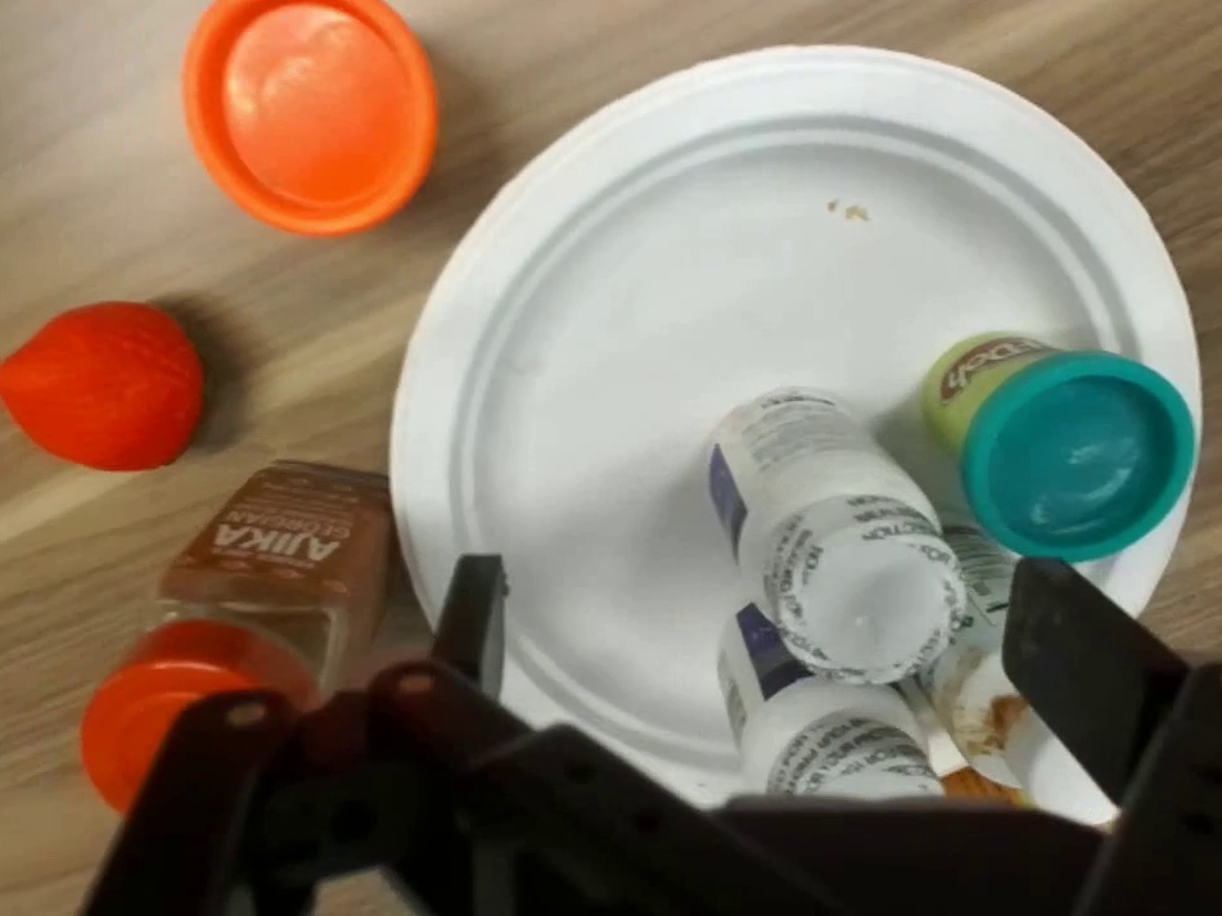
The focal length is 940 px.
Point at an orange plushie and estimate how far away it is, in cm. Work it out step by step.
Location: (99, 387)
Edge pixels: (53, 320), (170, 460)
Span in pixels = √((170 − 53)² + (460 − 320)²) = 182 px
Real span ≈ 4.3 cm
Distance = focal length × real span ÷ span in pixels = 940 × 4.3 ÷ 182 = 22.2 cm
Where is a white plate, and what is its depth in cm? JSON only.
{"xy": [671, 281], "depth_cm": 25.5}
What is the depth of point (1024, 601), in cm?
15.3
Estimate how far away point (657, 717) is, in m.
0.293
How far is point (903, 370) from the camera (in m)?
0.265
